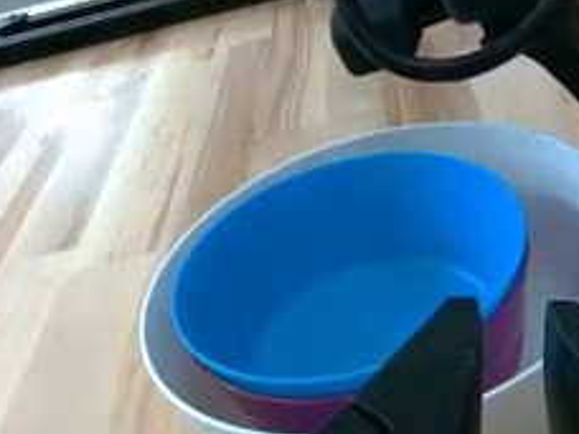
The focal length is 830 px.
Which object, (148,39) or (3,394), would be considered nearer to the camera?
(3,394)

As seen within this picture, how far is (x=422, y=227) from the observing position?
0.328 metres

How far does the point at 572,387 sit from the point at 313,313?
24.7 cm

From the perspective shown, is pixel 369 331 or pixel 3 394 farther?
pixel 3 394

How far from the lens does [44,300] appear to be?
438mm

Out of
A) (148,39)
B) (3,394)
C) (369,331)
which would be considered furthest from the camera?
(148,39)

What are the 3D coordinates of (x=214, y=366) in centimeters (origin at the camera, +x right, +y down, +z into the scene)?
(-2.1, 4.5, 25.7)

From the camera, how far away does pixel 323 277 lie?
1.115 ft

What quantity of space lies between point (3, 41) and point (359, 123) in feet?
1.420

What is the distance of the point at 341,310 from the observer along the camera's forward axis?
12.88 inches

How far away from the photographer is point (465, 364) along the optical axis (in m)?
0.084

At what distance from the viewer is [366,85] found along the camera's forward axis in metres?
0.551

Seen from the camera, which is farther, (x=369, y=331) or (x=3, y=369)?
(x=3, y=369)

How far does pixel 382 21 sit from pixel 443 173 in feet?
0.207

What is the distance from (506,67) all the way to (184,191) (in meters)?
0.215

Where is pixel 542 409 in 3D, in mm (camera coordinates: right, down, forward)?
(72, 55, 225)

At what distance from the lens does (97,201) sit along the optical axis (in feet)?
1.690

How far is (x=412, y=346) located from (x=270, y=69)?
541mm

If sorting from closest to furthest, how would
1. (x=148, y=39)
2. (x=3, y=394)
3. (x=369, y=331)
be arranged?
1. (x=369, y=331)
2. (x=3, y=394)
3. (x=148, y=39)

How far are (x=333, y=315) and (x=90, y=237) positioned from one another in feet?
0.659

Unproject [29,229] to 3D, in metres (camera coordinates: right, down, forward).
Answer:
(-0.146, 0.007, 0.508)

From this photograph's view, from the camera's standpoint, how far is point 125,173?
536mm

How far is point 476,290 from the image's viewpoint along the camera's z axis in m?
0.310
